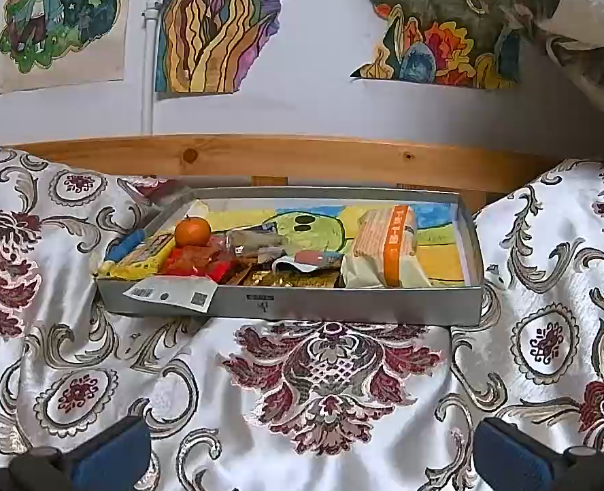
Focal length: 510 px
Prompt: Find an orange fruit. Give the pixel, then the depth in millimeters. Not visible? Then just say "none".
Response: [192, 231], 489 mm

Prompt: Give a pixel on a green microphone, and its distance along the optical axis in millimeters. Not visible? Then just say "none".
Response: none

Prompt: Depth reading at pixel [163, 390]?
Response: 343 mm.

Prompt: Find the shallow grey box and give the pixel. Not visible? Then just say "none".
Response: [349, 300]

Prompt: Is the camera more than 700 mm away from the white-and-orange packet? Not visible? Then just say "none".
Response: No.

